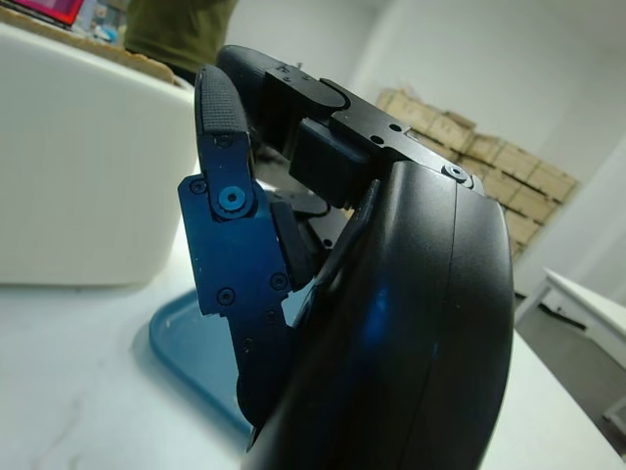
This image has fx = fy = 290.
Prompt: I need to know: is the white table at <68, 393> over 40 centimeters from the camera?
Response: no

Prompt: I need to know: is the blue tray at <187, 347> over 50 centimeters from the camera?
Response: no

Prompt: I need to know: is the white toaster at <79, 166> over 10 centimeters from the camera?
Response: yes

